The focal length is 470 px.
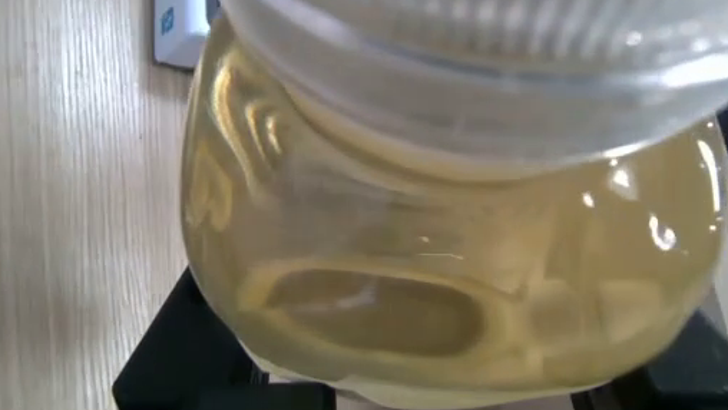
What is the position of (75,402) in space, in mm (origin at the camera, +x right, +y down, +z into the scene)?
(-162, 111, 264)

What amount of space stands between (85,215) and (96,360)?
0.086m

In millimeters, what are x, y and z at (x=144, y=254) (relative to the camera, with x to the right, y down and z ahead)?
(-143, 32, 303)

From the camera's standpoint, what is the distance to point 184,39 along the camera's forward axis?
0.302 metres

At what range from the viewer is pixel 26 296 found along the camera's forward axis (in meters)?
0.255

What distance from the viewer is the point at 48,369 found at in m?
0.257

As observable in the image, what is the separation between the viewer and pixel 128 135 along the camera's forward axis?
307 mm

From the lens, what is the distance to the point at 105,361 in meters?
0.277

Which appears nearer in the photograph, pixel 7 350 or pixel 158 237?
pixel 7 350

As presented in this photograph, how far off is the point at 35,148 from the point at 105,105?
51mm

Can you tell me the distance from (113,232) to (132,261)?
22 millimetres

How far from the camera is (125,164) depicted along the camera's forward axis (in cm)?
30.3

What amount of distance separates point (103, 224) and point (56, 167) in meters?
0.043

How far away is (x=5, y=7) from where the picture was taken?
26.7 centimetres

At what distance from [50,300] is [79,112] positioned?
11.5 centimetres

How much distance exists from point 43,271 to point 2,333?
36 mm

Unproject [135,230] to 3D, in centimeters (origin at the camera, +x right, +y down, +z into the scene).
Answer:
(-14.8, 1.6, 30.2)

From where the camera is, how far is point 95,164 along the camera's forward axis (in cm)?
29.0

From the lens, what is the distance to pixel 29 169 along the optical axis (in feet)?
0.867
